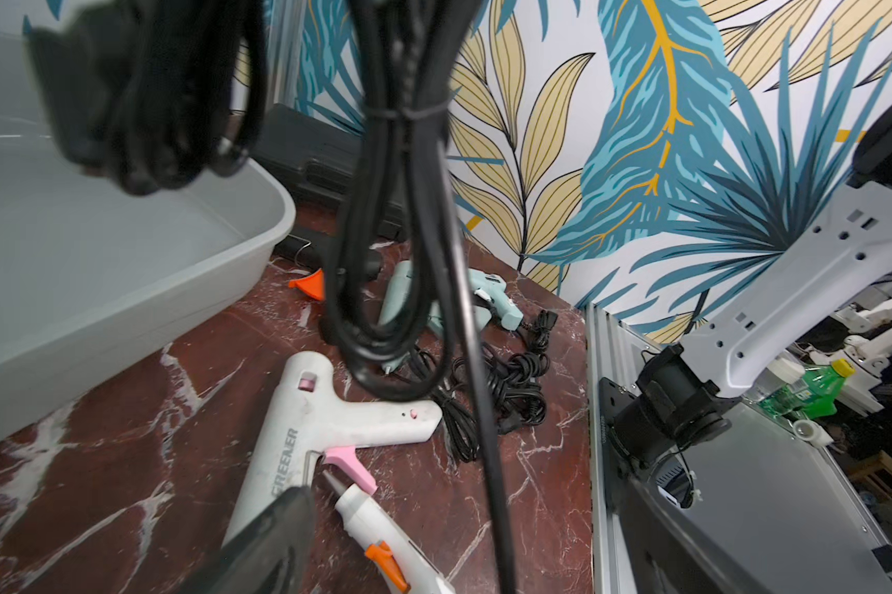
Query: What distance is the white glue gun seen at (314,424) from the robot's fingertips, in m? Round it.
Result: roughly 0.20 m
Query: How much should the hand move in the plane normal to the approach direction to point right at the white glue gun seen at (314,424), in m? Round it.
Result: 0.11 m left, then 0.11 m down
